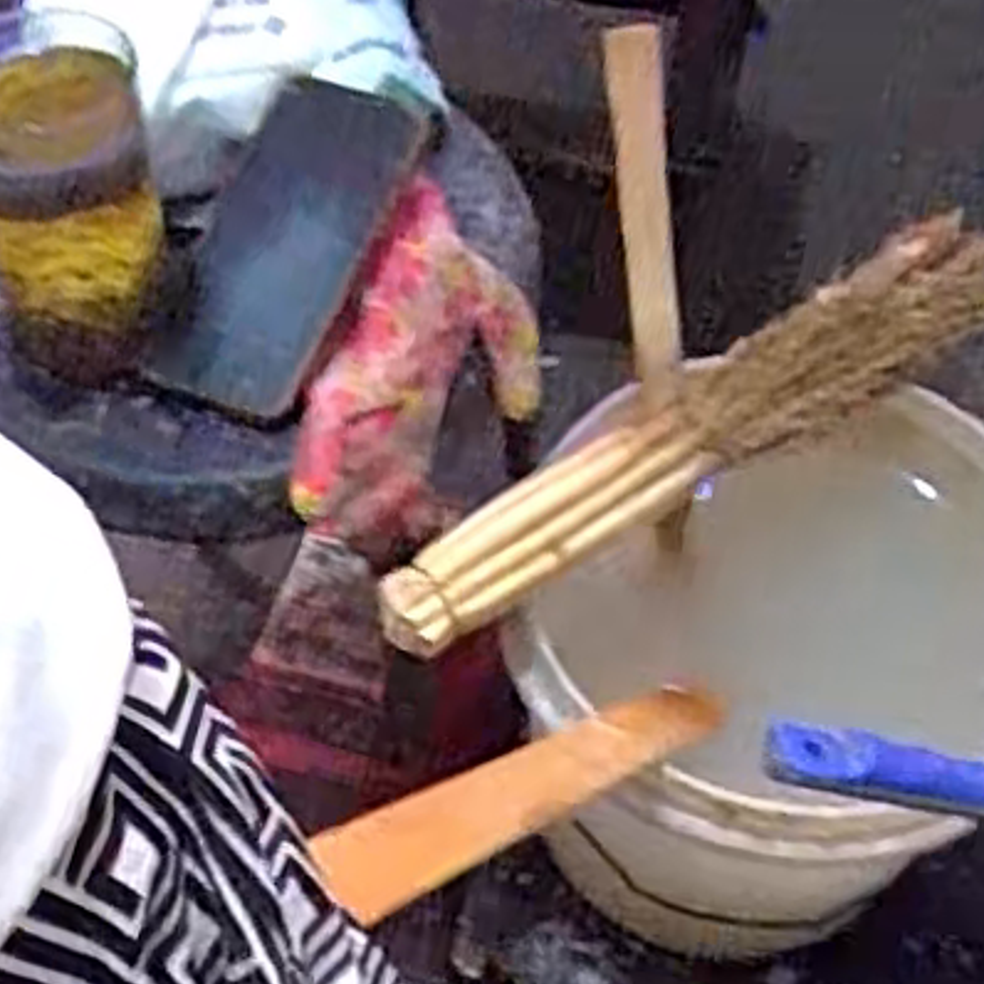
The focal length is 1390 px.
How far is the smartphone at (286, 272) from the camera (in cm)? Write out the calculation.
Edge pixels: (365, 91), (204, 406)
True span parallel to the image plane ≈ 16.4 cm
Span in the image = √((365 − 204)² + (406 − 91)²) = 354 px
Depth = focal length × true span ÷ span in the image = 1390 × 16.4 ÷ 354 = 64.4 cm
